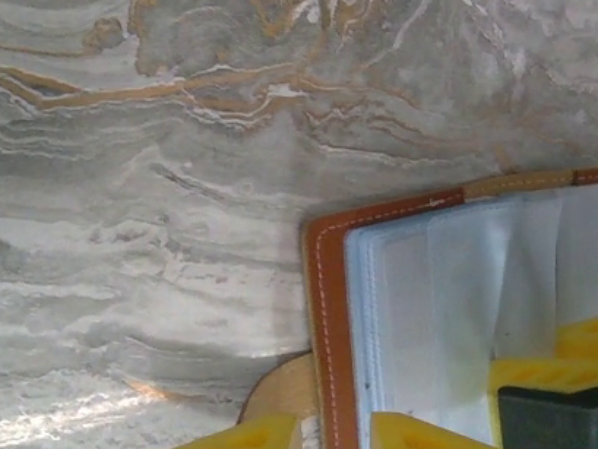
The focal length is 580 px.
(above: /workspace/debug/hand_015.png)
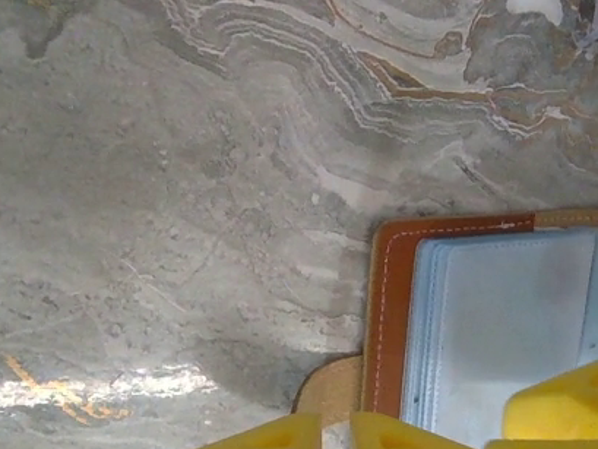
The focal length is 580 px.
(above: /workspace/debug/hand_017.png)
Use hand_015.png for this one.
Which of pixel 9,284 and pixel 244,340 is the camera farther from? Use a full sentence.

Comparing how far pixel 9,284 and pixel 244,340 are from the camera, the farther is pixel 244,340.

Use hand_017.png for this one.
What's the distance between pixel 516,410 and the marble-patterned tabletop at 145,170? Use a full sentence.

Pixel 516,410 and the marble-patterned tabletop at 145,170 are 4.7 inches apart.

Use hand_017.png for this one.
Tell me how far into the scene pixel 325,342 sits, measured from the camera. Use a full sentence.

Relative to the camera, pixel 325,342 sits at a depth of 6.5 inches.

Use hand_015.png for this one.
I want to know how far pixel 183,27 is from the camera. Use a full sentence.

Looking through the camera, pixel 183,27 is about 5.5 inches away.

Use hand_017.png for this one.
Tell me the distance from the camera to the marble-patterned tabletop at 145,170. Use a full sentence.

The range from the camera to the marble-patterned tabletop at 145,170 is 5.4 inches.

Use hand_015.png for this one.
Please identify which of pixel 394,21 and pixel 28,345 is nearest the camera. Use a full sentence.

Comparing how far pixel 394,21 and pixel 28,345 are from the camera, the nearer is pixel 28,345.

